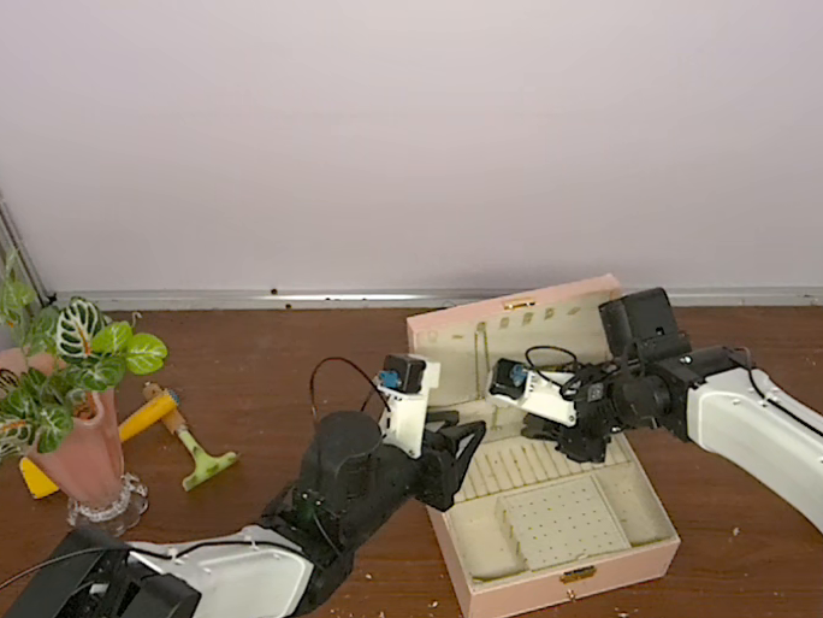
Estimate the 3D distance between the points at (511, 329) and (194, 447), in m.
0.422
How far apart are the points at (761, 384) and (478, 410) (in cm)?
34.9
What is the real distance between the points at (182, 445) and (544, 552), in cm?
46.3
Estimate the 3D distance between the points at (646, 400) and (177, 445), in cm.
59.6
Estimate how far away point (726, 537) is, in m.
0.996
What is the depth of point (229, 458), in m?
1.065
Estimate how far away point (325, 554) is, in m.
0.706
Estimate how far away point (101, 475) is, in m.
0.935
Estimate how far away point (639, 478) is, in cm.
96.3
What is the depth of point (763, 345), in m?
1.188
